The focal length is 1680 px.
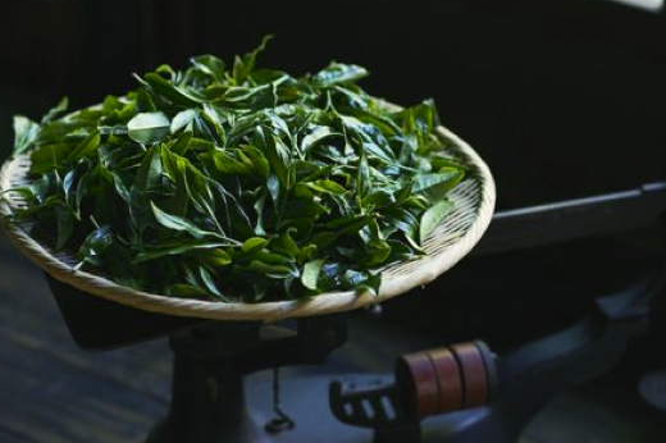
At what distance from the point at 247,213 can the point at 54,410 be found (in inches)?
28.1

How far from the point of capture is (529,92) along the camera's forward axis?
2.74 m

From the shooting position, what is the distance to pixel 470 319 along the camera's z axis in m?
2.77

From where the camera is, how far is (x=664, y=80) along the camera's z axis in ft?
8.50

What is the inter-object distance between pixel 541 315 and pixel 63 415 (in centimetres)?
80

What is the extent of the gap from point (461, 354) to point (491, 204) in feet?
0.86

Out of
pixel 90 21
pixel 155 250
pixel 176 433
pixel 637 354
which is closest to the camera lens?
pixel 155 250

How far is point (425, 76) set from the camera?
2842 mm

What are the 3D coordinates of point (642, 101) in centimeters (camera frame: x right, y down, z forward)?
(49, -19, 263)

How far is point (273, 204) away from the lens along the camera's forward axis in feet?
6.47

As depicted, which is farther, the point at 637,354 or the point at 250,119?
the point at 637,354

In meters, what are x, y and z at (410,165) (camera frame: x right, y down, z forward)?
(0.10, -0.07, 2.11)

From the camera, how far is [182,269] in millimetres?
1905

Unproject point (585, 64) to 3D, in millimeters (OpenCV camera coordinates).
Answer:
(402, -249, 2661)

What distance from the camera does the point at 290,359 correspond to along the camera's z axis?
2186 mm

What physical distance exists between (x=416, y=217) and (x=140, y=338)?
362mm

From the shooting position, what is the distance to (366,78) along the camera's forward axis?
290cm

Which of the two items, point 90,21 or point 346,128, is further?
point 90,21

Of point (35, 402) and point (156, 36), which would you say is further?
point (156, 36)

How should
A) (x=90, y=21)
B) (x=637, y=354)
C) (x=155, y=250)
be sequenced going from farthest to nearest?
(x=90, y=21) → (x=637, y=354) → (x=155, y=250)

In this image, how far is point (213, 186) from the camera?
1977 mm

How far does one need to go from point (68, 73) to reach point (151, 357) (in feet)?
2.90

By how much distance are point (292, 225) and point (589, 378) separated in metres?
0.65
